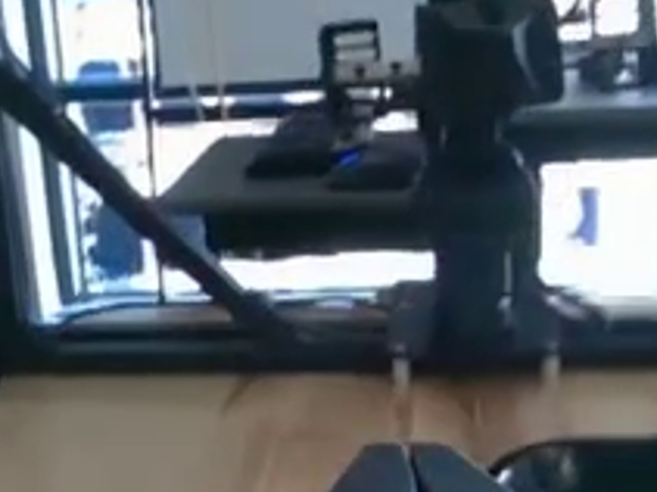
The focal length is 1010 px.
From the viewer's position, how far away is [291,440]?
0.638 meters

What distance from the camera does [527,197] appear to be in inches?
28.56

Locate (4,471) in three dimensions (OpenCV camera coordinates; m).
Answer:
(-0.198, 0.139, 0.608)

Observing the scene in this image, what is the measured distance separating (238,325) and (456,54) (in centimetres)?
34.4

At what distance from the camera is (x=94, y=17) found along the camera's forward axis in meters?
3.089

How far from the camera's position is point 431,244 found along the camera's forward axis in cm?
75.1

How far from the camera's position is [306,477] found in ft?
1.920

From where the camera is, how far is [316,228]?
108.9 cm

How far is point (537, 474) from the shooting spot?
0.544m

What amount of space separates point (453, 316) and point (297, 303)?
163 mm

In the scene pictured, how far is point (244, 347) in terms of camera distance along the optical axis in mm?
774

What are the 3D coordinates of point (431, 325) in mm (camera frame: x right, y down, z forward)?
(77, 61, 760)

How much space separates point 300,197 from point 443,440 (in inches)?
20.11

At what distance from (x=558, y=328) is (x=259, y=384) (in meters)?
0.226

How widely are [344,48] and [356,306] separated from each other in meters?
0.309

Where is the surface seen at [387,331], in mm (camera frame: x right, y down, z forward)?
(45, 66, 774)

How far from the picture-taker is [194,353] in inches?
30.45
